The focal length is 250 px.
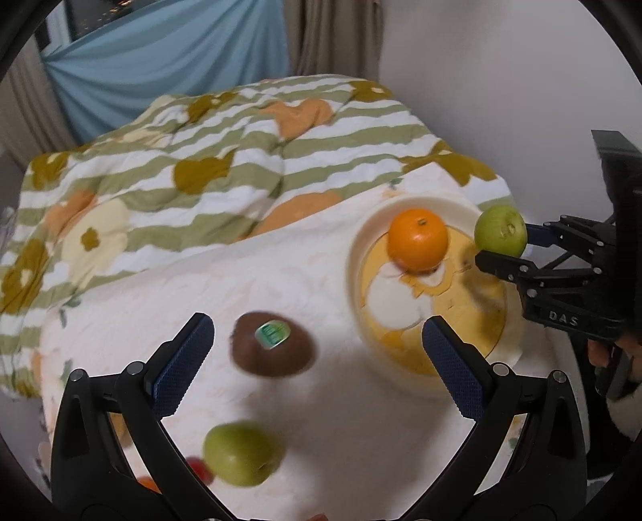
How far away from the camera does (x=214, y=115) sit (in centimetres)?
75.1

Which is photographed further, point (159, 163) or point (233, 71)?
point (233, 71)

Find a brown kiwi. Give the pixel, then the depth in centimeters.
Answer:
(273, 345), 15.9 centimeters

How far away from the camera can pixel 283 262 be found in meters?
0.238

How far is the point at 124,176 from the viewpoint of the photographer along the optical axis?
1.857 feet

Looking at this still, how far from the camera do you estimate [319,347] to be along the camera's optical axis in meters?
0.194

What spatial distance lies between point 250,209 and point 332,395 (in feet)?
1.235

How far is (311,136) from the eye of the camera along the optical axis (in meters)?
0.670

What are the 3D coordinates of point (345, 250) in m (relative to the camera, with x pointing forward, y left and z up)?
(0.205, -0.021, -0.004)

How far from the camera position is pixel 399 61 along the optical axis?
0.837m

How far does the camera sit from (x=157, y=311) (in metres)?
0.207

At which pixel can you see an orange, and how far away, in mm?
[417,241], 193 mm

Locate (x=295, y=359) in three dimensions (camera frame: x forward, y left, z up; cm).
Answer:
(16.5, 1.8, -8.3)

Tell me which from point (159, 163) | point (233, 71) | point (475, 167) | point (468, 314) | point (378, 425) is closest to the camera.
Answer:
point (378, 425)

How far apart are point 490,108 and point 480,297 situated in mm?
696

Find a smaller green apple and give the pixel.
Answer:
[241, 453]

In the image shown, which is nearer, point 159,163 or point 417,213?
point 417,213

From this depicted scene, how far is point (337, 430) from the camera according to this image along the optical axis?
155mm

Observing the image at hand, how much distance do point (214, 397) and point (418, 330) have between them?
186 mm

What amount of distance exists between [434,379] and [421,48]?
1.066 m
